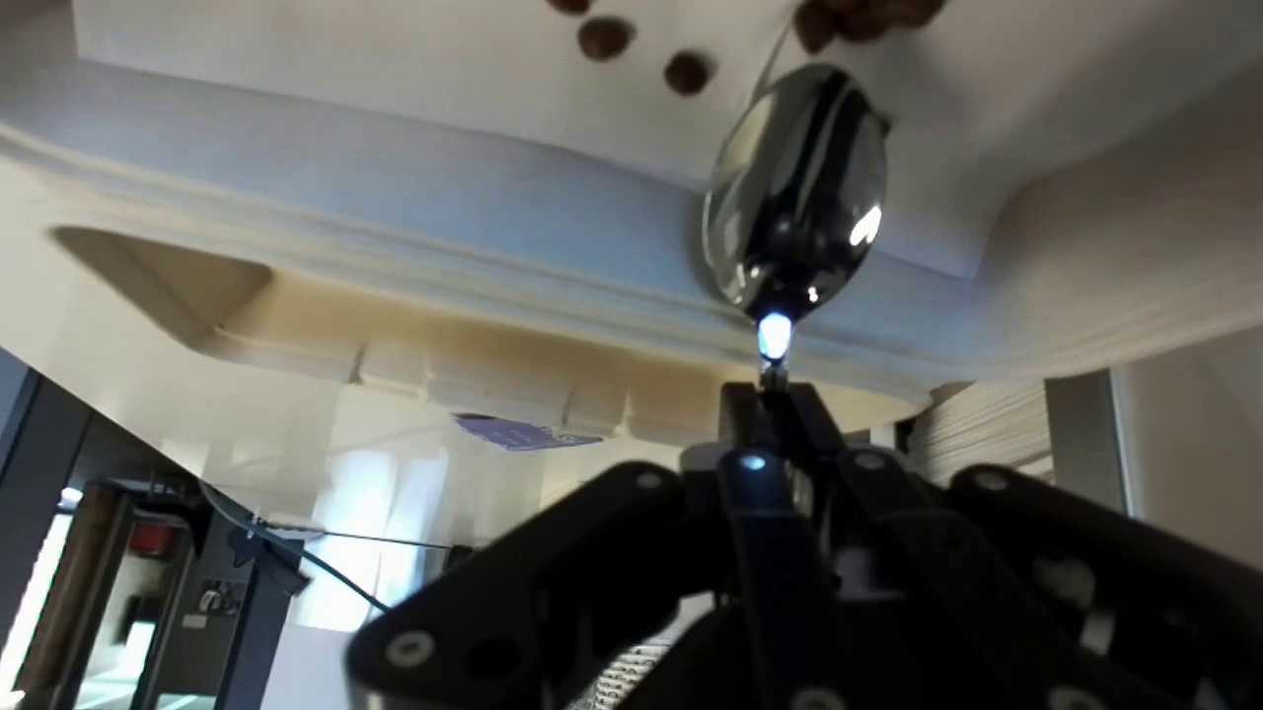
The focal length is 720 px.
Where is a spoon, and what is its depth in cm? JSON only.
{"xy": [797, 187], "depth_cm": 13.9}
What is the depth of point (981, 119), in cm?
14.2
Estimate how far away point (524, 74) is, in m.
0.142
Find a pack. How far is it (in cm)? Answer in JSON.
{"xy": [434, 163], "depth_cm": 15.4}
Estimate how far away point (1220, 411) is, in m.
0.194
